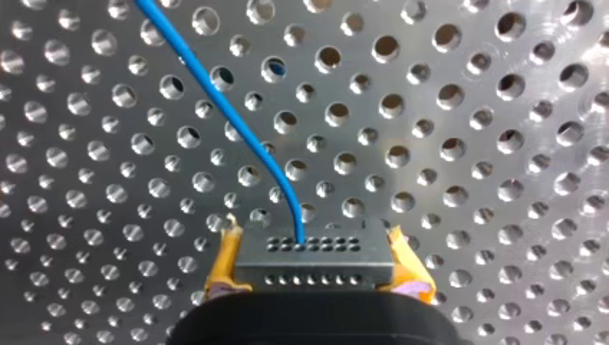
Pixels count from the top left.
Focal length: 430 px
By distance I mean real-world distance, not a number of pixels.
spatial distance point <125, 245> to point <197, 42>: 0.10m
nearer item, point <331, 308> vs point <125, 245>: point <331, 308>
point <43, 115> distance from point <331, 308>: 0.16m
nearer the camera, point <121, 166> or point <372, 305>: point <372, 305>
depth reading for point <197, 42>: 0.16m
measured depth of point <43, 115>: 0.18m
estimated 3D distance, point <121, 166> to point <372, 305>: 0.14m
